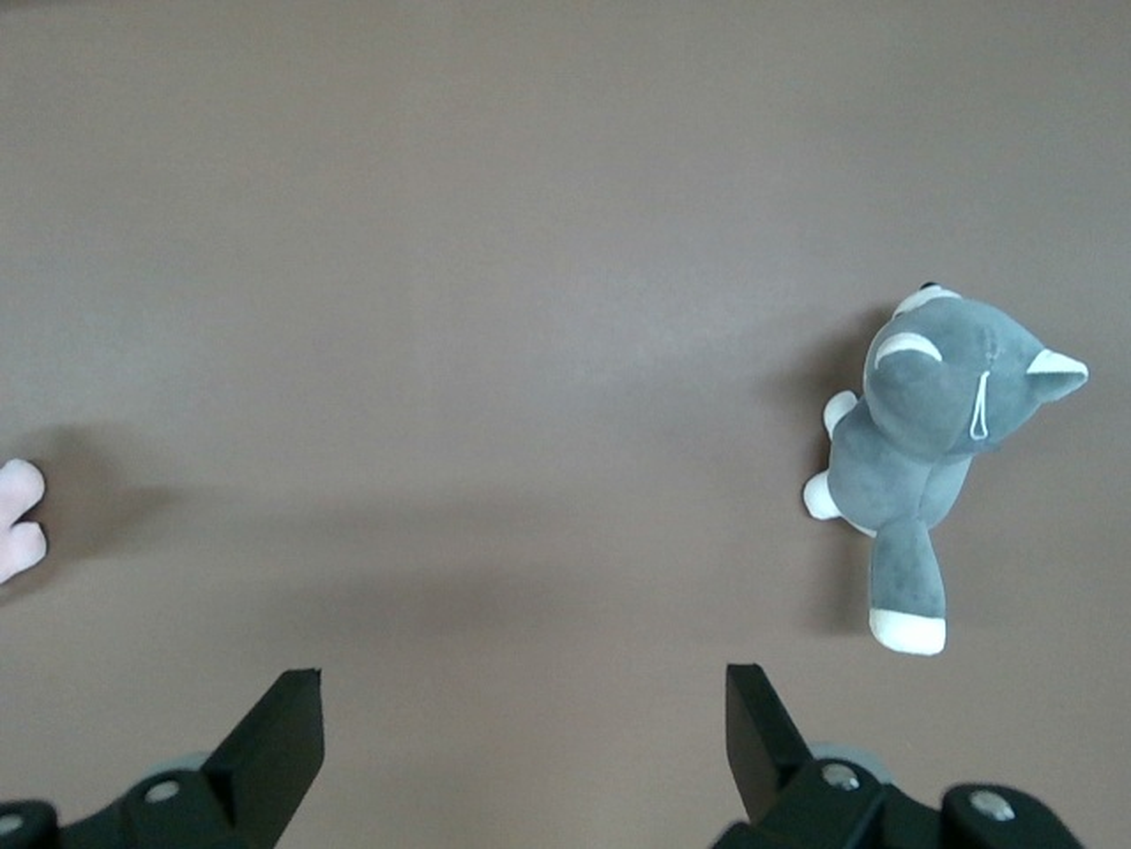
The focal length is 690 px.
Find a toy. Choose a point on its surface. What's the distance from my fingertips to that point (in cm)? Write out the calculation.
Where the fingertips would meet: at (524, 676), depth: about 16.4 cm
Toy: at (22, 481), depth: about 57.6 cm
Forward = object depth - fingertip depth = 57.6 - 16.4 = 41.2 cm
Right of the fingertips: about -45.6 cm
Down from the fingertips: about -1.3 cm
Straight-line distance = sqrt(forward^2 + right^2 + down^2) = sqrt(41.2^2 + (-45.6)^2 + (-1.3)^2) = 61.5 cm
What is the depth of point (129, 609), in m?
0.607
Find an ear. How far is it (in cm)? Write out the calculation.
Location: (1054, 375)
Edges: (1036, 356), (1071, 391)
Size in pixels = sqrt((1071 - 1036)^2 + (391 - 356)^2) = 49 px
Physical size: about 3.3 cm
Depth = focal length * physical size / size in pixels = 690 * 3.3 / 49 = 46.5 cm
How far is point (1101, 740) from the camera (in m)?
0.614
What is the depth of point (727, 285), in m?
0.597
